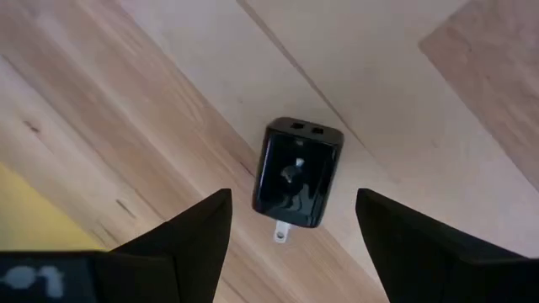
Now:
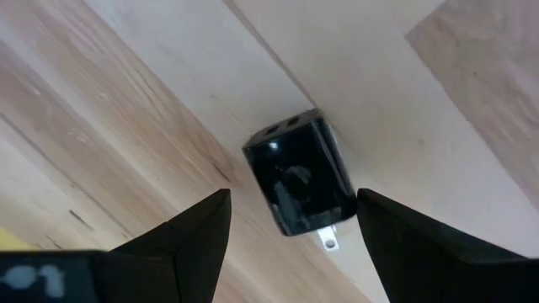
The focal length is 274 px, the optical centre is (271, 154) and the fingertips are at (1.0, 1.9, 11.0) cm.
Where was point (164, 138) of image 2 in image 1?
[199, 139]
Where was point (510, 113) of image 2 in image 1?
[524, 115]
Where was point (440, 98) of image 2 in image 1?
[452, 102]
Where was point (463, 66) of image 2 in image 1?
[476, 71]
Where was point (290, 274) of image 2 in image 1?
[309, 264]
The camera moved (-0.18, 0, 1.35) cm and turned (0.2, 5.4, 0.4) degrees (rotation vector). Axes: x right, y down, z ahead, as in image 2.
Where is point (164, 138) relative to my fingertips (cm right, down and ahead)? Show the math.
In image 1: (199, 139)
Lens distortion: small
With the camera's turn undone = (199, 139) rotated by (-0.2, -5.4, -0.4) degrees = (171, 140)
Parallax in x = 171 - 164 = 7 px, too small to triangulate
Estimated depth ≈ 13.1 cm
Right of the camera = (x - centre x) × depth / focal length = (164 - 271) × 13.1 / 274 = -5.1 cm
Down from the camera = (y - centre y) × depth / focal length = (138 - 154) × 13.1 / 274 = -0.8 cm
From the fingertips = (right, down, depth) - fingertips = (-5.1, -0.8, 13.1) - (1.0, 1.9, 11.0) = (-6.1, -2.7, 2.1) cm
Between the fingers? no
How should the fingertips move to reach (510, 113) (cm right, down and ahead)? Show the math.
In image 1: (524, 115)
Lens distortion: small
With the camera's turn undone = (524, 115) rotated by (-0.2, -5.4, -0.4) degrees = (480, 117)
Parallax in x = 480 - 510 = -30 px
Pixels from centre = 480 - 271 = 209 px
Depth = (focal length × move right - pixels from centre × move ahead) / parallax = (274 × (-0.18) - 209 × 1.35) / (-30) = (-49.32 - 282.15) / (-30) = -331.47 / (-30) = 11.0 cm
Right of the camera ≈ 9.8 cm
Down from the camera ≈ -1.7 cm
From the fingertips = (right, down, depth) - fingertips = (9.8, -1.7, 11.0) - (1.0, 1.9, 11.0) = (8.8, -3.6, 0.0) cm
Between the fingers? no
